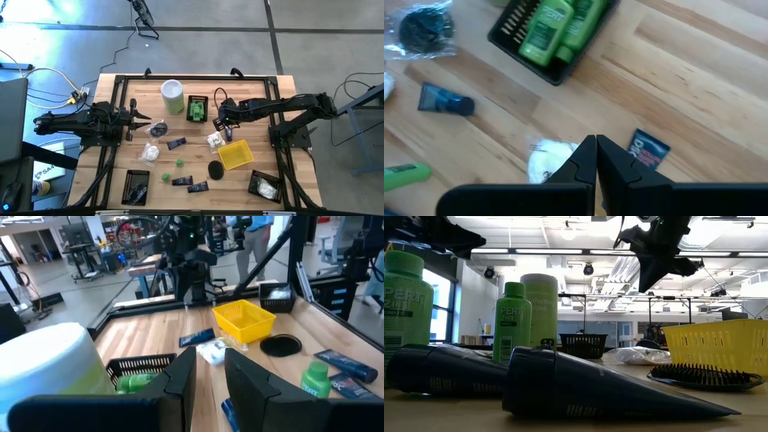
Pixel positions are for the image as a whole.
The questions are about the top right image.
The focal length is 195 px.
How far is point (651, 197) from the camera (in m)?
0.043
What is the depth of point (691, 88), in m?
0.238
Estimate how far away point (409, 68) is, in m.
0.311
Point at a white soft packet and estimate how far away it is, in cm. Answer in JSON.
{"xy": [551, 159], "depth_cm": 23.4}
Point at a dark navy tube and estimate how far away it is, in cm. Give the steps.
Pixel: (647, 149)
Endpoints: (631, 139), (663, 159)
Span in pixels = √((663 - 631)² + (159 - 139)²) = 38 px
Physical span ≈ 4.3 cm
Depth = focal length × physical span / span in pixels = 195 × 4.3 / 38 = 22.1 cm
